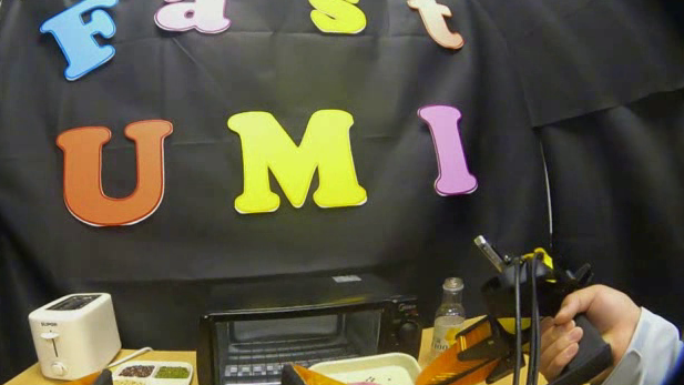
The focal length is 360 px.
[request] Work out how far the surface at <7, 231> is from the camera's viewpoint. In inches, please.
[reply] 22.4 inches
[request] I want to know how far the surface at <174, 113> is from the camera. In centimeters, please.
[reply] 80.4 centimeters
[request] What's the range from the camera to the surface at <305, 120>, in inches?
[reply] 36.0 inches
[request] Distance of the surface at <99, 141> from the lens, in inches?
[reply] 28.1 inches
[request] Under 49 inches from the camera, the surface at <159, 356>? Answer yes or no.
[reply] Yes
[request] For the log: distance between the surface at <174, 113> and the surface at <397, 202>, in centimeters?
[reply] 62.5 centimeters
